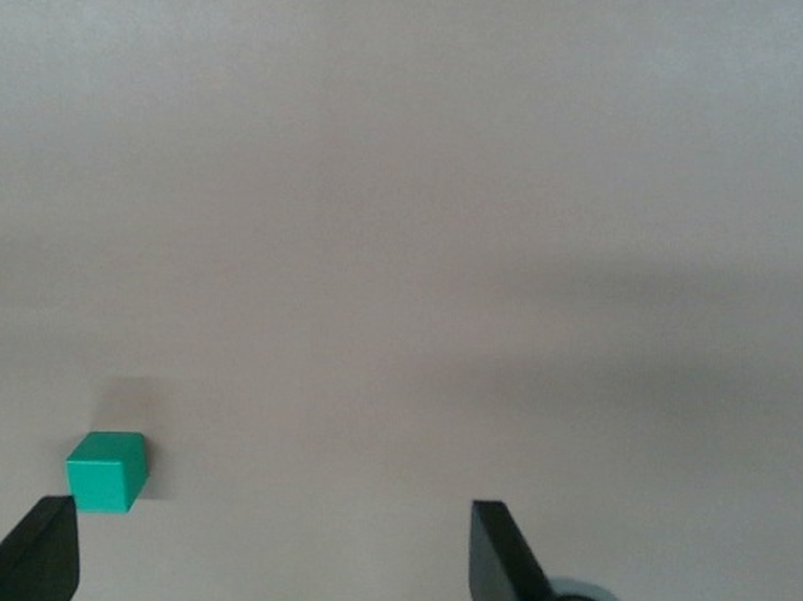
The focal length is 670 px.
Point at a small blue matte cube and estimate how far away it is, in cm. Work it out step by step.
Location: (107, 465)
Edges: (107, 432), (107, 512)
Size in pixels = 512 - 432 = 80 px
Real size ≈ 6.6 cm
Depth = focal length × real size / size in pixels = 670 × 6.6 / 80 = 55.3 cm
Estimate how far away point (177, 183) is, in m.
0.528
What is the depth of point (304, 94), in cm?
50.5
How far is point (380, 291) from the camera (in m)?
0.540
